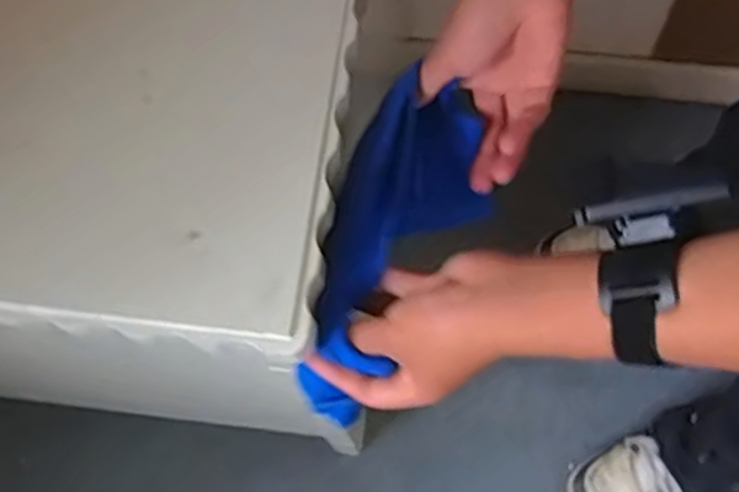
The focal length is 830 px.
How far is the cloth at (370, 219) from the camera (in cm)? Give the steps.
Opposite edges: (470, 95), (302, 392)
Real size ≈ 22.1 cm
Apparent size = √((470 - 302)² + (392 - 95)²) = 341 px
Distance from the camera = focal length × real size / apparent size = 830 × 22.1 / 341 = 53.8 cm
